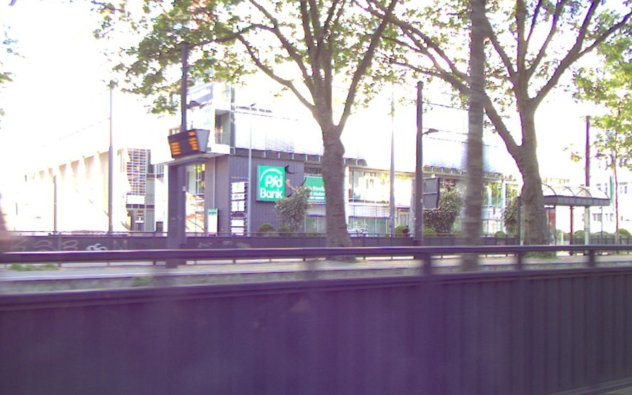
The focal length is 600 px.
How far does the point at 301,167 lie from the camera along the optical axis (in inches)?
1934

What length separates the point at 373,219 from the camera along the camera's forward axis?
56.5m

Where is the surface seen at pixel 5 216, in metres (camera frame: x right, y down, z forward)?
(-1.04, 0.06, 1.88)

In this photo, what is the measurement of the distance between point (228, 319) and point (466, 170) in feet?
16.4

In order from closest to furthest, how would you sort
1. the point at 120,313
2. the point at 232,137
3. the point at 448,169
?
1. the point at 120,313
2. the point at 232,137
3. the point at 448,169

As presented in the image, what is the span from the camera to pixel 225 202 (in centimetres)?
4445

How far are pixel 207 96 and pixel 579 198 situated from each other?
2561cm

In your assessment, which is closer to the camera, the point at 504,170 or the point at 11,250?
the point at 11,250

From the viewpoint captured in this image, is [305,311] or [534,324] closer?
[534,324]

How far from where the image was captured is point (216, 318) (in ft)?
28.7

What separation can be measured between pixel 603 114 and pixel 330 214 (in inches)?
835

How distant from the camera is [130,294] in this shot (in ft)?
33.7

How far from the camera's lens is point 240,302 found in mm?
9599

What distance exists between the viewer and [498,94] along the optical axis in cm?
3049

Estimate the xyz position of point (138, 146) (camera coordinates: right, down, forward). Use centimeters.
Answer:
(-1967, -549, 6458)

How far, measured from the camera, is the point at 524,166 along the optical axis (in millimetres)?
25901

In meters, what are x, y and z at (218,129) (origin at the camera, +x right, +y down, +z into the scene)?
(-7.99, -5.24, 47.99)

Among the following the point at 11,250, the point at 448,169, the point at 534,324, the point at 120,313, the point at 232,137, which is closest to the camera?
the point at 11,250

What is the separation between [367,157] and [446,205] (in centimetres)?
901

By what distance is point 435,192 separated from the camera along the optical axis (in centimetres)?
4391

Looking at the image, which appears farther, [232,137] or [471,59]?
[232,137]

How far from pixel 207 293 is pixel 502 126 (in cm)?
1835

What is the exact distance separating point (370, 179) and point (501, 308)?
188 ft
